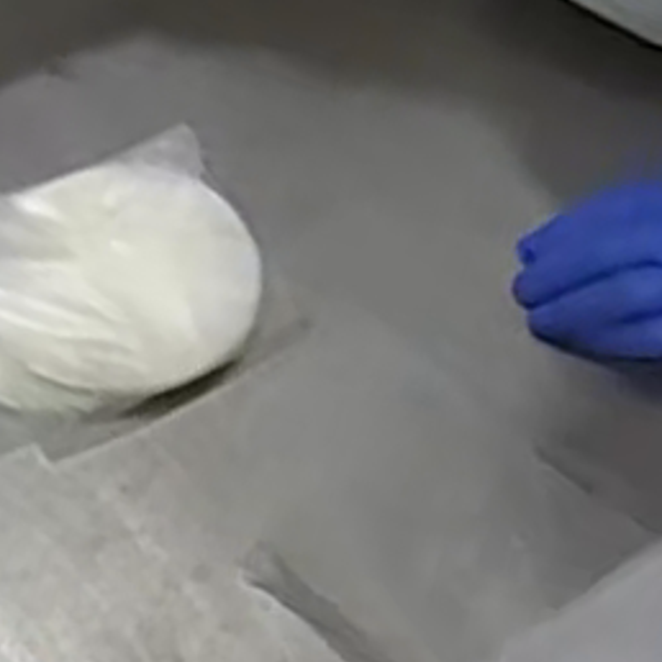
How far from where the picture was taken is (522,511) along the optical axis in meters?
0.658

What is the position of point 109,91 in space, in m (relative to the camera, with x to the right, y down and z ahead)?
(-0.112, -0.121, 0.824)

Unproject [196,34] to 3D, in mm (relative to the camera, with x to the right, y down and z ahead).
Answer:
(-70, -154, 850)

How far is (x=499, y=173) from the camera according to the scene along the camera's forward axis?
32.18 inches

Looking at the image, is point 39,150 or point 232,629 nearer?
point 232,629

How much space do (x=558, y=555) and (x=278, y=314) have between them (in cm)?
17.2

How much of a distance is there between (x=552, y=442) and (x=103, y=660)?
204mm

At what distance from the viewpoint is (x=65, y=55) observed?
85.3 cm

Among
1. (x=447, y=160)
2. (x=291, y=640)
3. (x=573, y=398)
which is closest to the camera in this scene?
(x=291, y=640)

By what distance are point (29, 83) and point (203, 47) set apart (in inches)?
3.67

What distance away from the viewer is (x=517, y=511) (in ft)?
2.161

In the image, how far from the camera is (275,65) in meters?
0.847

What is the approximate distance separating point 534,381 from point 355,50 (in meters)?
0.217

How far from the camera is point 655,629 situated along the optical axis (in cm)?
43.9

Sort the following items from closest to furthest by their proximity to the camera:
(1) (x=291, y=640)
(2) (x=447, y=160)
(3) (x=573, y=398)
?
(1) (x=291, y=640)
(3) (x=573, y=398)
(2) (x=447, y=160)

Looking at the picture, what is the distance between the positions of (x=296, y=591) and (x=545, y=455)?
0.377ft

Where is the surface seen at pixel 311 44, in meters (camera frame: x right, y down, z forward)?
(-0.010, -0.149, 0.851)

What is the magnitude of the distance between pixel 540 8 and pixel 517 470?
0.289 meters

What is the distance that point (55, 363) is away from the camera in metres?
0.723

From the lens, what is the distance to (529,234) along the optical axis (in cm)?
76.7

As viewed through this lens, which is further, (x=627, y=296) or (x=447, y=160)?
(x=447, y=160)

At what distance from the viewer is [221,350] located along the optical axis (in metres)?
0.732
